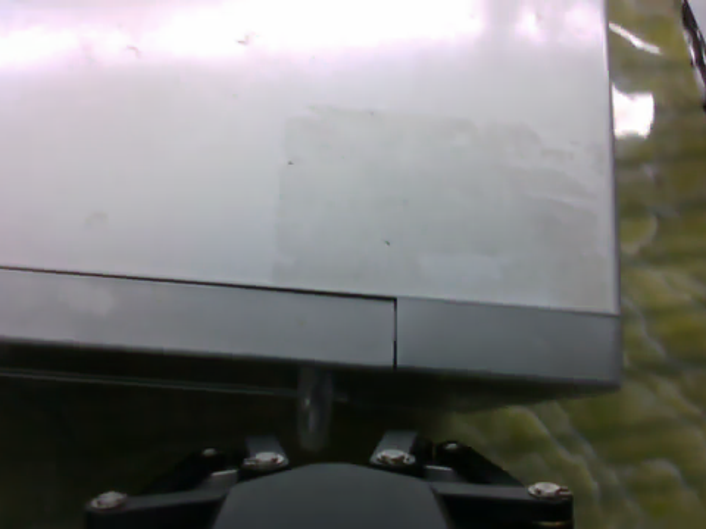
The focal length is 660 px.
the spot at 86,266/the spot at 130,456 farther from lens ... spot at 130,456
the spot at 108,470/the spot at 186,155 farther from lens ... spot at 108,470
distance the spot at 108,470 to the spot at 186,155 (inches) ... 12.1
